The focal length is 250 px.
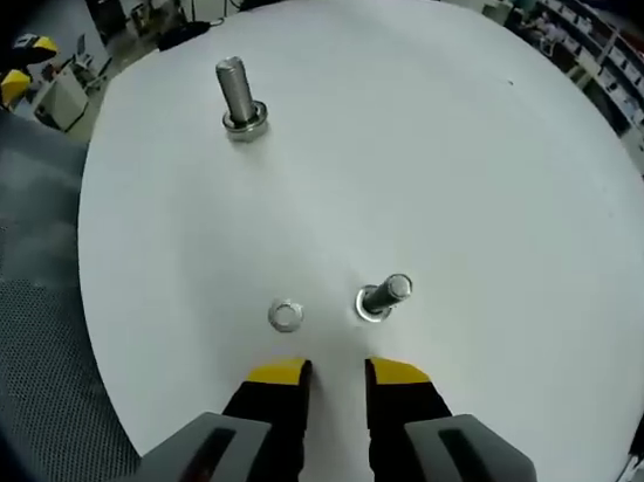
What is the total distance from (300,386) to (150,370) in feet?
0.393

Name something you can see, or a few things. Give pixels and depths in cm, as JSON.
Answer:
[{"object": "threaded stud", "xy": [241, 96], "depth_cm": 14.8}, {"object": "white table", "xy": [438, 159], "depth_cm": 17.5}, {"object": "small flat washer", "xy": [285, 315], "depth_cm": 13.4}]

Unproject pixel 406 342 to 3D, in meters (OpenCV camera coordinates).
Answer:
(0.048, 0.058, 0.127)

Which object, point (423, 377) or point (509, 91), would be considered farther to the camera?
point (509, 91)

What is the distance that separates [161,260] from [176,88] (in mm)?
233

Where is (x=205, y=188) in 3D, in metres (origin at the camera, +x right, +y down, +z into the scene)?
(-0.086, -0.039, 0.167)

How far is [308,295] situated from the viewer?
13.8cm

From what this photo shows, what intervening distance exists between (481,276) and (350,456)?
0.142 meters

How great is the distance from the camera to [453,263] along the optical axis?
0.471 ft

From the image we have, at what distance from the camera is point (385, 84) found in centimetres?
21.2

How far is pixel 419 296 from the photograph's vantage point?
0.137 metres

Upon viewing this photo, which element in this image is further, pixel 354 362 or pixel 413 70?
pixel 413 70

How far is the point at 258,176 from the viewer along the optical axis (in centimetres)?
16.9

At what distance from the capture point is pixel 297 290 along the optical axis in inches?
5.48

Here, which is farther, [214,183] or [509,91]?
[509,91]

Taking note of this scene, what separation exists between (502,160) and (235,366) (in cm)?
27.0

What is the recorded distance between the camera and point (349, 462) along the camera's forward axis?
3.94 inches

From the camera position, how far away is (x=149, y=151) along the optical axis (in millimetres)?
187
